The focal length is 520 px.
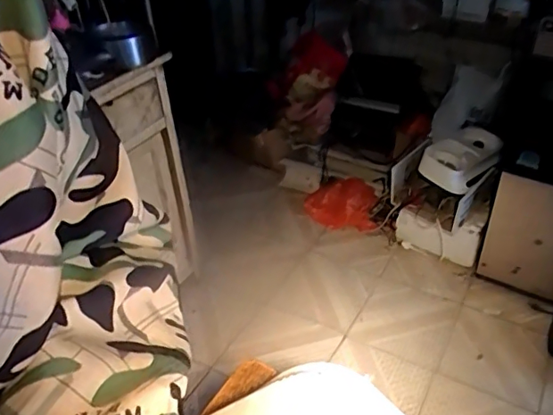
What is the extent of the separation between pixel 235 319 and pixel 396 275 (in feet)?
1.81

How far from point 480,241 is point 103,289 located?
1.42 m

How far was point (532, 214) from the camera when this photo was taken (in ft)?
4.55

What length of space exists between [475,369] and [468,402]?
9.5 cm

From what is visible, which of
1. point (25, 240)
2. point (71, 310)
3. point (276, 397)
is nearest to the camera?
point (25, 240)

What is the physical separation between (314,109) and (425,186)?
53.0cm

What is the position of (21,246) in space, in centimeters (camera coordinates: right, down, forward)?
(-12.1, 1.9, 26.7)

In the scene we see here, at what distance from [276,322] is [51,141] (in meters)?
1.41

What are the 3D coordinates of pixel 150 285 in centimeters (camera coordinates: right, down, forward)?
(-9.2, 5.7, 39.8)

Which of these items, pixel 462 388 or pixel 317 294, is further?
pixel 317 294

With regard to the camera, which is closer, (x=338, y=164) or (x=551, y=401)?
(x=551, y=401)

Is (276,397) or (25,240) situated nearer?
(25,240)

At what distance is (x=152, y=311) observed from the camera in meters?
0.40

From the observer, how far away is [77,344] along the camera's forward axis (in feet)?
1.05

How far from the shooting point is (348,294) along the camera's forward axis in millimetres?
1617

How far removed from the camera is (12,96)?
0.807 feet

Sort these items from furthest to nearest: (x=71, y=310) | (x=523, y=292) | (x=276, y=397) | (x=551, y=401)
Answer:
(x=523, y=292) > (x=551, y=401) > (x=276, y=397) > (x=71, y=310)

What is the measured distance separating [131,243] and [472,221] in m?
1.33

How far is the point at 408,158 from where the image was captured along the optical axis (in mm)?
1607

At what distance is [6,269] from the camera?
26.3cm

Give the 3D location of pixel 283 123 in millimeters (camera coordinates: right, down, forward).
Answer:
(31, -320, 1984)

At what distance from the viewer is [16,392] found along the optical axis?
0.984 feet

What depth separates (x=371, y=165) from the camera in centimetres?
190.6
